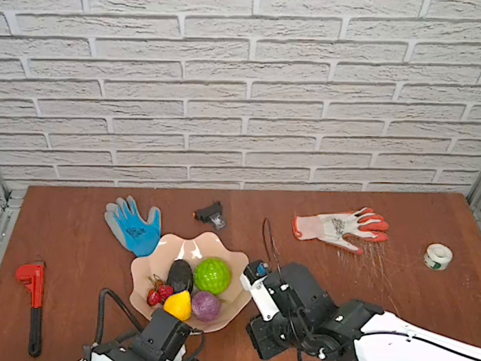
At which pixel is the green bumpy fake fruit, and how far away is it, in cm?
(213, 276), 99.4 cm
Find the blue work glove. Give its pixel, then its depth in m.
(139, 237), 1.144 m
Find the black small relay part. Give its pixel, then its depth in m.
(213, 214), 1.187 m
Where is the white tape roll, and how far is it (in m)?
(438, 256), 1.105 m
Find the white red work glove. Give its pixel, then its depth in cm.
(342, 229), 117.7 cm
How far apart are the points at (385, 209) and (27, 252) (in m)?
0.863
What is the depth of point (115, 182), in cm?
125.4
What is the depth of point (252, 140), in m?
1.166
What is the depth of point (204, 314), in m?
0.966
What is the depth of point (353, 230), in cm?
117.9
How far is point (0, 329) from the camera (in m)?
0.997
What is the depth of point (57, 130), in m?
1.139
